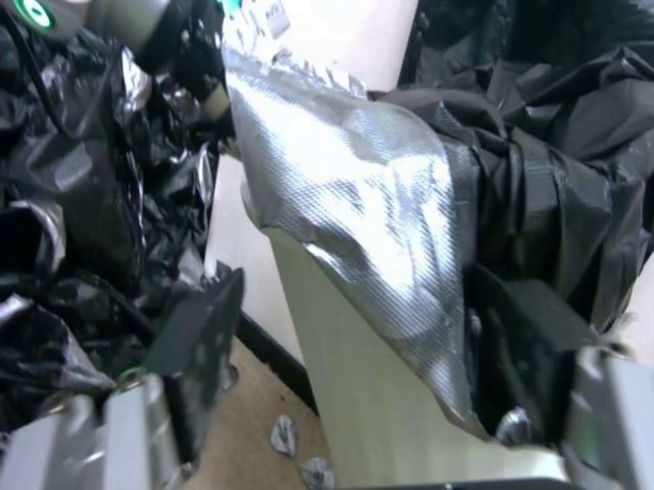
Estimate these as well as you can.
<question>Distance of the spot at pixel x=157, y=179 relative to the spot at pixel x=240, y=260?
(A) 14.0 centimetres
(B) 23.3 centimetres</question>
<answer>B</answer>
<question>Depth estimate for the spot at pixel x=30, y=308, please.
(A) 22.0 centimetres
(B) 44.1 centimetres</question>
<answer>B</answer>
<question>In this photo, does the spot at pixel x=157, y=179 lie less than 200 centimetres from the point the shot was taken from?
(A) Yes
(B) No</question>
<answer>A</answer>
